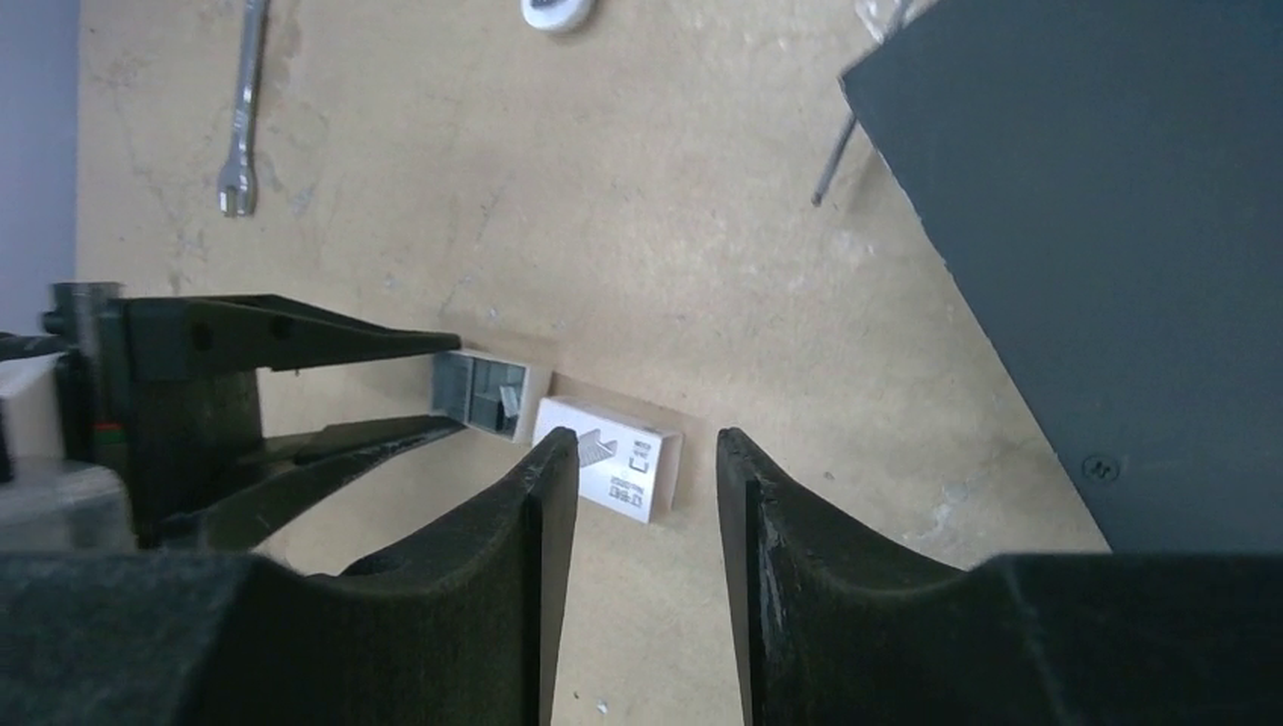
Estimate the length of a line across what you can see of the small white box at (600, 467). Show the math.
True size ~ 3.2 cm
Endpoints: (591, 499), (618, 414)
Size in pixels = sqrt((618 - 591)**2 + (499 - 414)**2) = 89 px
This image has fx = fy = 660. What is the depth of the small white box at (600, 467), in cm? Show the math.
Distance = focal length * true size / size in pixels = 660 * 3.2 / 89 = 23.7 cm
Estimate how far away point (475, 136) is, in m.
0.272
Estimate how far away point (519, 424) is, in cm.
24.9
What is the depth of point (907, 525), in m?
0.190
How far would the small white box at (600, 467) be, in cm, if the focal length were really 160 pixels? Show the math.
Distance = focal length * true size / size in pixels = 160 * 3.2 / 89 = 5.8 cm
